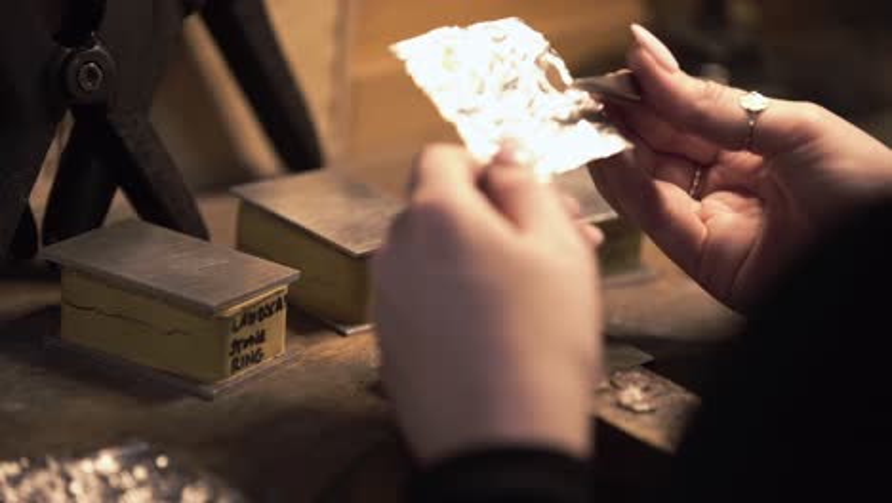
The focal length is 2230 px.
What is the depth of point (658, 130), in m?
0.711
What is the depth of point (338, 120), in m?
0.893
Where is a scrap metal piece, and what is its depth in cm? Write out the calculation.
Pixel: (509, 94)
Edge pixels: (410, 39), (612, 155)
Size in pixels = sqrt((612 - 410)^2 + (155 - 39)^2) = 233 px
Physical size: about 7.0 cm
Distance = focal length * physical size / size in pixels = 2230 * 7.0 / 233 = 67.0 cm
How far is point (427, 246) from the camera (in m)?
0.551
